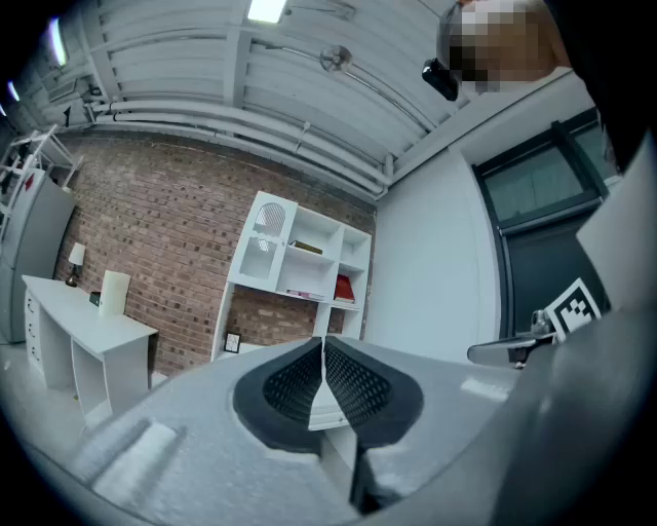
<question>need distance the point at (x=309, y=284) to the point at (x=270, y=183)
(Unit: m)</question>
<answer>1.027 m or so.</answer>
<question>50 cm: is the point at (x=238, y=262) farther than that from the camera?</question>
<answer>Yes.</answer>
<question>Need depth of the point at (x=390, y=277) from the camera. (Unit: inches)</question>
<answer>Around 56.4 in.</answer>
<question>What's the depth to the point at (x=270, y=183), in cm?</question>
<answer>Approximately 136.6 cm.</answer>
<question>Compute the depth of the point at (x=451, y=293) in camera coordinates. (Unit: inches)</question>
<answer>Somewhere near 34.7 in.</answer>
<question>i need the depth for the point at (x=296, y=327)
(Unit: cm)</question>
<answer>The camera is 123.8 cm from the point at (x=296, y=327).</answer>
